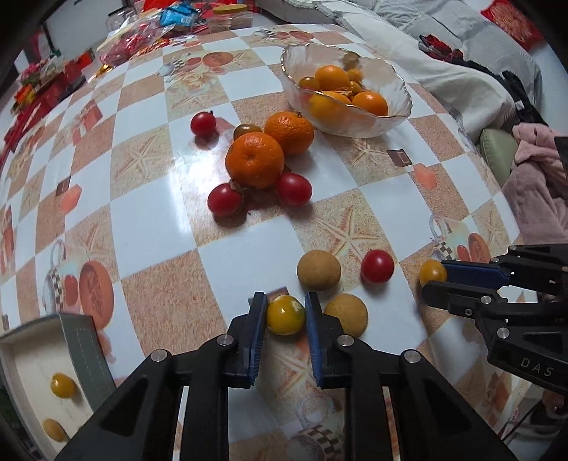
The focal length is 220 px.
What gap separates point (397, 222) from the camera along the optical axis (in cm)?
15.6

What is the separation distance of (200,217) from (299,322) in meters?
0.092

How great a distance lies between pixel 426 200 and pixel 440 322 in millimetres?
107

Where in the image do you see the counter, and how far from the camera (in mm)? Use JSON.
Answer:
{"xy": [149, 220], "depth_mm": 134}

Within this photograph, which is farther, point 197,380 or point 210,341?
point 210,341

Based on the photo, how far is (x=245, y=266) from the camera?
13.4 cm

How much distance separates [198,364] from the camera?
0.204 ft

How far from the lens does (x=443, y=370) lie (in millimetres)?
124

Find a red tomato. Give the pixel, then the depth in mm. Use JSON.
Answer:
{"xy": [377, 266], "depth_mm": 124}

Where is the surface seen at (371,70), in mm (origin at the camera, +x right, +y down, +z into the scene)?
(95, -192, 175)

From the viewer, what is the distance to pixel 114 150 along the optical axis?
14.7 centimetres

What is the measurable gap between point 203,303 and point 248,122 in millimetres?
151

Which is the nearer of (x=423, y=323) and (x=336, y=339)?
(x=336, y=339)

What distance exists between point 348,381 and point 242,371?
0.122ft

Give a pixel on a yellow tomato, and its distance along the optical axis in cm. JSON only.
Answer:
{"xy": [286, 315], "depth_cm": 10.8}

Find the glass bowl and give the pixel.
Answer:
[398,114]

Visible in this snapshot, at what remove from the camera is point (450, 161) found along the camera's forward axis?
0.187 m

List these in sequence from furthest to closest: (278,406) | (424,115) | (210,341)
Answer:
1. (424,115)
2. (278,406)
3. (210,341)

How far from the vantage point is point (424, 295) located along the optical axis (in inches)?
4.83

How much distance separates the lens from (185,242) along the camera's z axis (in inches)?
5.24

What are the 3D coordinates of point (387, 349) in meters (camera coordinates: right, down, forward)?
(0.070, 0.074, 0.127)
